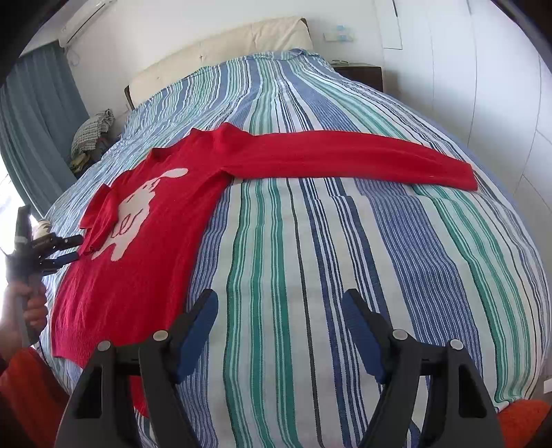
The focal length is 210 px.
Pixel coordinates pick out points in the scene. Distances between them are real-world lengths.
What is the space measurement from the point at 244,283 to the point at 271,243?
0.153ft

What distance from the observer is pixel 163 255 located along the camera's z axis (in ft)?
0.67

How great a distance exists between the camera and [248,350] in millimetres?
135

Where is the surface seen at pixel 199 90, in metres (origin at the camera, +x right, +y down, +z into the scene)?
(-0.515, -0.970, 1.087)

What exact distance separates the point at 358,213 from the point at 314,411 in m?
0.17

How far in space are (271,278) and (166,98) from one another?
1.65 metres

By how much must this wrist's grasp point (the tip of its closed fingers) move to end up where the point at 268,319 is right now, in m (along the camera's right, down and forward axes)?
(-0.008, 0.024, 0.019)

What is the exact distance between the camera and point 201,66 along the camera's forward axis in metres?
1.15

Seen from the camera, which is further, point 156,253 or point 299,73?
point 299,73

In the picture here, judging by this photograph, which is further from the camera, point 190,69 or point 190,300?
point 190,69

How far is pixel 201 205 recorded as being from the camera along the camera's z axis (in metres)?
0.25

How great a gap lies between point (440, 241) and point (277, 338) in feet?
0.52

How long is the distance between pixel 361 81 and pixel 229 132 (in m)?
1.39

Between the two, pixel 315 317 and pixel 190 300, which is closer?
pixel 315 317

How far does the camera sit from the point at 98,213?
0.34 meters

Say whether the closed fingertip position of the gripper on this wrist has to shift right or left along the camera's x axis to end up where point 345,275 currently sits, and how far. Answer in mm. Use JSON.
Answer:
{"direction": "right", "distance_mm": 51}

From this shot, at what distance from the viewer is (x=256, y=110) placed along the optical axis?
489 millimetres

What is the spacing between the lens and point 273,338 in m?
0.14

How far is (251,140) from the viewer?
0.34 m

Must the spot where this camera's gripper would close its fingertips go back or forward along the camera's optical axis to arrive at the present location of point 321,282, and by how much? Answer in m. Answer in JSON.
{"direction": "forward", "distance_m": 0.029}

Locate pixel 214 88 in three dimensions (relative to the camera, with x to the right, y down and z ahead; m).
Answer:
(-0.391, -0.925, 1.043)

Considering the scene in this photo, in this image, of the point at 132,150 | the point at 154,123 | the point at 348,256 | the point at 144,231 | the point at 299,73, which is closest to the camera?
the point at 348,256

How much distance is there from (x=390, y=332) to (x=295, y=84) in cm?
85.7

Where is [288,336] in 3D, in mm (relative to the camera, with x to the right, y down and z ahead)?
(7, 69, 137)

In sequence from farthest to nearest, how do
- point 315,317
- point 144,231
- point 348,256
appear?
1. point 144,231
2. point 348,256
3. point 315,317

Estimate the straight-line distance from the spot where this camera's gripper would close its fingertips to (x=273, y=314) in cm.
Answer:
3.0

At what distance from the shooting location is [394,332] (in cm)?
6.8
